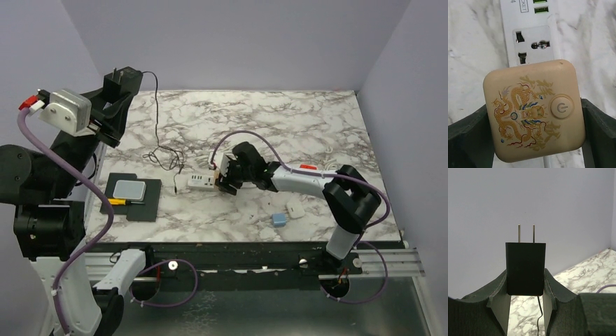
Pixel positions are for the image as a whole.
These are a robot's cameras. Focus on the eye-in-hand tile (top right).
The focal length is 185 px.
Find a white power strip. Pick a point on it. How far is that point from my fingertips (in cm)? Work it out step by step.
Where the fingertips would meet: at (542, 103), depth ≈ 14.9 cm
White power strip: at (530, 17), depth ≈ 19.9 cm
Ahead = object depth - fingertip depth = 19.9 - 14.9 = 5.0 cm
Right of the fingertips ≈ -1.5 cm
Down from the fingertips ≈ -8.7 cm
Straight-line distance = √(ahead² + right² + down²) = √(5.0² + (-1.5)² + (-8.7)²) = 10.1 cm
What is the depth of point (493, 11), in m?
0.194
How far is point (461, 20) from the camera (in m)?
0.189
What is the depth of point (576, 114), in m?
0.109
